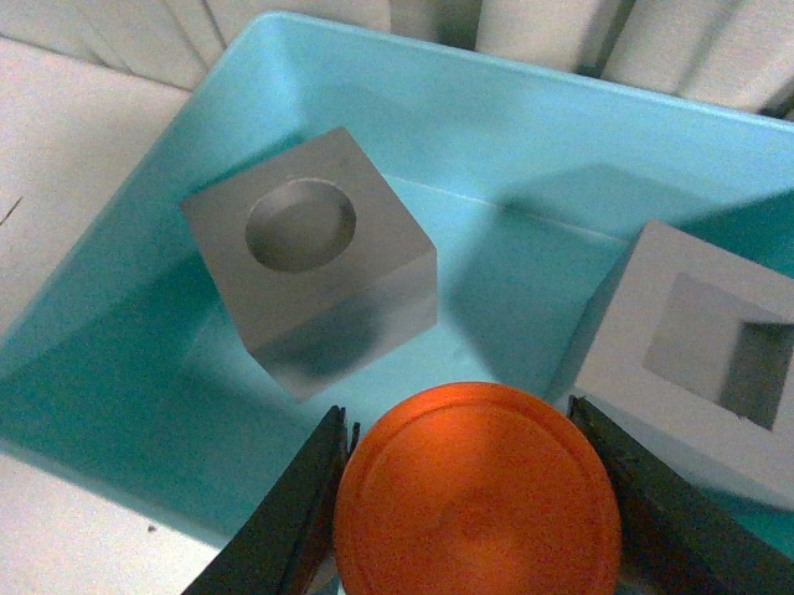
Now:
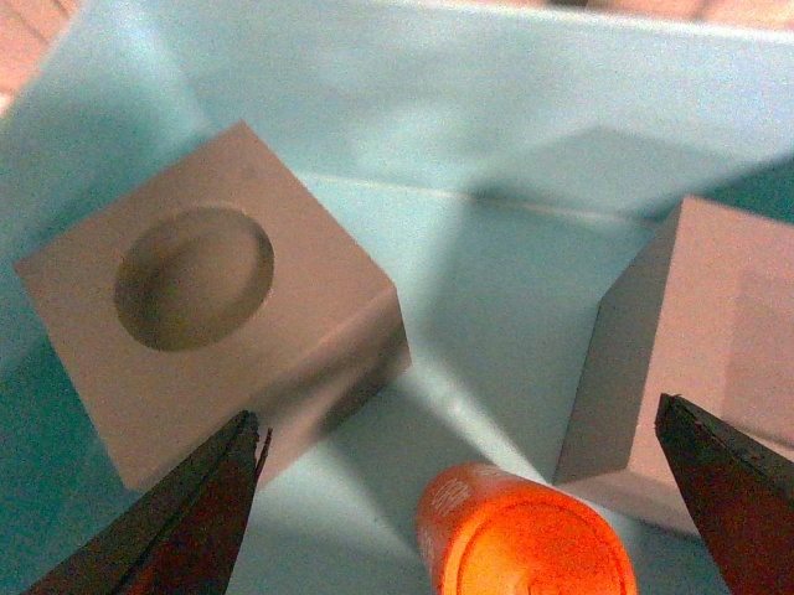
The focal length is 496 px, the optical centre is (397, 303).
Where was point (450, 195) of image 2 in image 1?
[484, 202]
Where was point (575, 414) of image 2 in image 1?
[554, 375]
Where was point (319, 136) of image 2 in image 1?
[390, 143]
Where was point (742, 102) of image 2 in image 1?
[707, 158]
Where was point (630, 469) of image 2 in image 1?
[574, 385]
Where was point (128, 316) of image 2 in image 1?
[252, 246]
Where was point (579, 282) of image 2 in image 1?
[576, 282]
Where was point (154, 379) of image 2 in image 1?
[268, 288]
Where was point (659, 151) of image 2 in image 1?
[647, 188]
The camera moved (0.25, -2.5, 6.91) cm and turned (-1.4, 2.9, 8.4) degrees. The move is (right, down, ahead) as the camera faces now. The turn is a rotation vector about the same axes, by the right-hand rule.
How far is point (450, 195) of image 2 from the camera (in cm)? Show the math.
Same point in image 1: (484, 202)
Lens distortion: small
With the camera's turn undone = (484, 202) rotated by (1.4, -2.9, -8.4) degrees = (442, 180)
Parallax in y = 180 - 195 = -15 px
Pixels from centre = 180 - 303 = -123 px
Depth = (focal length · move down - pixels from centre · move ahead) / parallax = (496 · (-2.5) - (-123) · 6.91) / (-15) = (-1240 - (-849.93)) / (-15) = -390.07 / (-15) = 26.0 cm
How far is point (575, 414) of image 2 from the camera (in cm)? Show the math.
Same point in image 1: (554, 375)
Lens distortion: small
With the camera's turn undone = (554, 375) rotated by (1.4, -2.9, -8.4) degrees = (534, 340)
Parallax in y = 340 - 414 = -74 px
Pixels from centre = 340 - 303 = 37 px
Depth = (focal length · move down - pixels from centre · move ahead) / parallax = (496 · (-2.5) - 37 · 6.91) / (-74) = (-1240 - 255.67) / (-74) = -1495.67 / (-74) = 20.2 cm
